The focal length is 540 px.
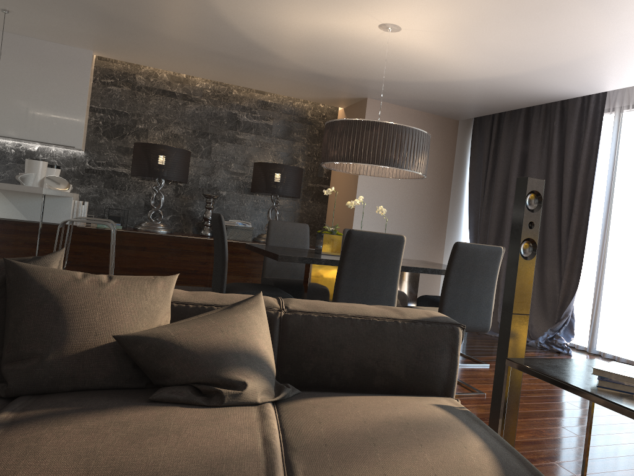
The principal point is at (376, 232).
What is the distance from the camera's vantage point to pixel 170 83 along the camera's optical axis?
634 cm

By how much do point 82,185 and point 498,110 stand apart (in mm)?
4718

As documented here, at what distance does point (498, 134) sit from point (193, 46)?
3.62m

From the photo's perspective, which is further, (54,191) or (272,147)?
(272,147)

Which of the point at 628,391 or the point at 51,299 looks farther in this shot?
the point at 628,391

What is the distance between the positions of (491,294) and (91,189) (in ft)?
15.6

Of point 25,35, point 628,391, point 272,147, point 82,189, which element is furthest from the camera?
point 272,147

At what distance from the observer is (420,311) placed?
2149 millimetres

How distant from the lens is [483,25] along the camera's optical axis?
385 cm

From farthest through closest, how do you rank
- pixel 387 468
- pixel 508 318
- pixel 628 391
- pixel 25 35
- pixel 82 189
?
1. pixel 82 189
2. pixel 25 35
3. pixel 508 318
4. pixel 628 391
5. pixel 387 468

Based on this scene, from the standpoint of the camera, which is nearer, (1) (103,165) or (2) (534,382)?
(2) (534,382)

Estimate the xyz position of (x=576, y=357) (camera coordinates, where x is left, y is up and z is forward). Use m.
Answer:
(-1.89, -1.18, 5.15)

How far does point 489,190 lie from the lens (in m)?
6.68

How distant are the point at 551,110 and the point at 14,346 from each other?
5.59 metres

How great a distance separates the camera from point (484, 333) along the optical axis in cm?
588

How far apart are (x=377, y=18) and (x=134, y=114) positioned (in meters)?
3.58

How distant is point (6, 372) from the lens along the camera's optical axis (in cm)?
143

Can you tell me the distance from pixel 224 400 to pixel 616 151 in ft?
16.3

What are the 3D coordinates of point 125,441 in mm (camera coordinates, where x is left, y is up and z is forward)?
(560, -466, 1214)

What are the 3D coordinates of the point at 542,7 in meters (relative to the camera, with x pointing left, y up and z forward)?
(-1.05, 1.43, 3.46)

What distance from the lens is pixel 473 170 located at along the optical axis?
707 cm

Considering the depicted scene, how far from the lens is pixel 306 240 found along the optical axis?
190 inches

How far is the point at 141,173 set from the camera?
5756 millimetres
